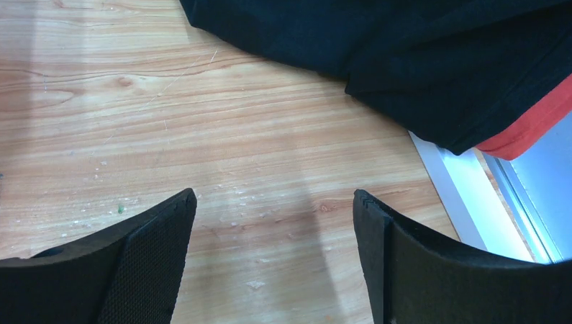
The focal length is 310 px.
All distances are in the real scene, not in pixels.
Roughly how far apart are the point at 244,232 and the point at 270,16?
5.53 inches

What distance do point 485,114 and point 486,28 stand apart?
0.166 ft

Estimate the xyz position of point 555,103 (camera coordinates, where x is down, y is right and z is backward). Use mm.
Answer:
(-31, 144, -163)

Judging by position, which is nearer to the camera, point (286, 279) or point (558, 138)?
point (286, 279)

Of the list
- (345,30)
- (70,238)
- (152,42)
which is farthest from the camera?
(152,42)

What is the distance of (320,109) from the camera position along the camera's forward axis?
0.234 m

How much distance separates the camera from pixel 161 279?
0.107 m

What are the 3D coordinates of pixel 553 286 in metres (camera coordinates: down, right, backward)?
(0.017, 0.036, -0.042)

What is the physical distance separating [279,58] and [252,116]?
48 mm

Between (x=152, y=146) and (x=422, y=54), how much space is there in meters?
0.169

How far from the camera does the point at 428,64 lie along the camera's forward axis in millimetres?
168

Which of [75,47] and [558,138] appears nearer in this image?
[75,47]

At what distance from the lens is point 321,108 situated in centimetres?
23.5

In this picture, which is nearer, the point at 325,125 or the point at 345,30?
the point at 345,30

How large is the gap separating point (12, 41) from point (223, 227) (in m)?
0.188

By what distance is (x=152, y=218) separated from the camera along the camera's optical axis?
0.104 metres

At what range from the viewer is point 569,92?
0.521 ft

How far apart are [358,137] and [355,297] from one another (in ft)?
0.360

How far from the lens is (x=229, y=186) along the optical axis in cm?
19.6

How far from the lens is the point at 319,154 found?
21.9cm

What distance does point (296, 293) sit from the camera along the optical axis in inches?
7.07

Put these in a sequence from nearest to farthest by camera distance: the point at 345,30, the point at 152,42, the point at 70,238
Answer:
the point at 70,238 → the point at 345,30 → the point at 152,42

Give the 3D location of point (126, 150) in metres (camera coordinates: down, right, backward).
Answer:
(-0.007, -0.099, -0.191)
